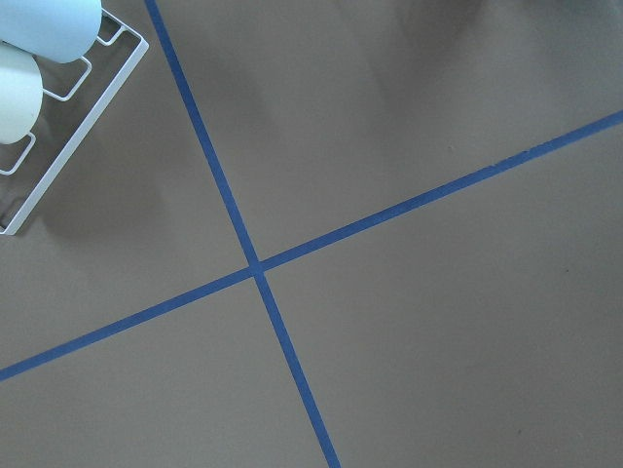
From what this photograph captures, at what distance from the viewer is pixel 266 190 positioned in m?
0.41

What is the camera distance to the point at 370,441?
39.6 centimetres

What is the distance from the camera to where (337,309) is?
0.40 m

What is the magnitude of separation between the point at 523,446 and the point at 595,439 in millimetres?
61

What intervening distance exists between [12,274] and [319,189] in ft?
0.98

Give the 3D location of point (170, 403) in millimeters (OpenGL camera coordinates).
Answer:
(-127, -150, -408)

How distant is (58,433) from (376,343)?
0.986 ft

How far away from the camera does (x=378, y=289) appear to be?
1.324 ft

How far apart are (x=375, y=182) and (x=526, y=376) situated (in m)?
0.21

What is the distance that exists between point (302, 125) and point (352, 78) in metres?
0.06

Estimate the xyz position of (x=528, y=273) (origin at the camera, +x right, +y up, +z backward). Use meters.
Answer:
(0.189, -0.032, -0.396)

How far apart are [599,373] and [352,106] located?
317mm

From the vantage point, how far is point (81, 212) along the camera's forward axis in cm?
42.3

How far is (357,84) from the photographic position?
16.34 inches

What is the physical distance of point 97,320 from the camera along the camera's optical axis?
41.6 centimetres

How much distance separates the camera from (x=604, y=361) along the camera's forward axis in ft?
1.27

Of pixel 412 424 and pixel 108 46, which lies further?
pixel 108 46

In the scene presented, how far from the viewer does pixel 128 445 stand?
408 millimetres

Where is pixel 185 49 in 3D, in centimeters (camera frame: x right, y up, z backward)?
(-11.9, 17.6, -42.6)
